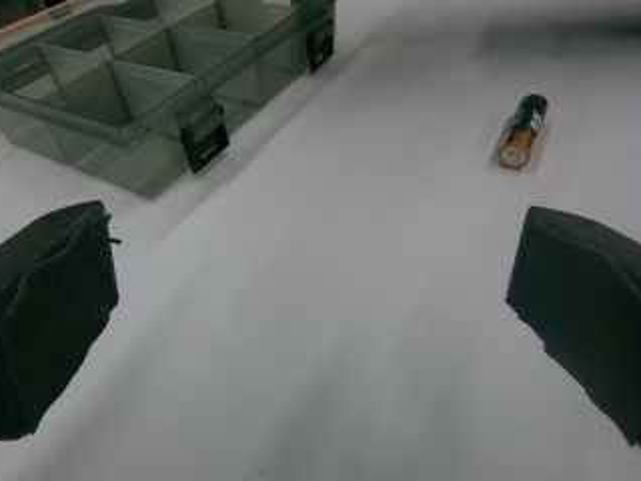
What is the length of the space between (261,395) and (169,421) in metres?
0.030

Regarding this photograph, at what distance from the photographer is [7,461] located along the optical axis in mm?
124

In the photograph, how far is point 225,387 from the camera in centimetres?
14.1

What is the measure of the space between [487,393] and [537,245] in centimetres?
7.1

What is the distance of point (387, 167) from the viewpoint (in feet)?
0.726

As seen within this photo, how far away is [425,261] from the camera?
178mm

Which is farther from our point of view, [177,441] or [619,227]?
[619,227]

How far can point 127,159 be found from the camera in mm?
193

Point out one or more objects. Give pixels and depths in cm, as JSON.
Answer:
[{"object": "compartment box", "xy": [109, 91], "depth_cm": 22.9}]

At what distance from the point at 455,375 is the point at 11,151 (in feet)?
0.883

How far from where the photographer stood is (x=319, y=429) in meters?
0.131

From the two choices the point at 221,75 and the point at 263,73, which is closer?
the point at 221,75

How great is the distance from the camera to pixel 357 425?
13.2 centimetres

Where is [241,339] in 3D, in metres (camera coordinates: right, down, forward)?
(-0.029, 0.035, 0.154)

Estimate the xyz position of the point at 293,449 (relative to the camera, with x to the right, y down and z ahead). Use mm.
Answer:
(-8, 62, 127)

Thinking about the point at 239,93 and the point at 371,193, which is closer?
the point at 371,193

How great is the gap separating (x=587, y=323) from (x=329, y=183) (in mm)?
148

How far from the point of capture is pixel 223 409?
0.136m
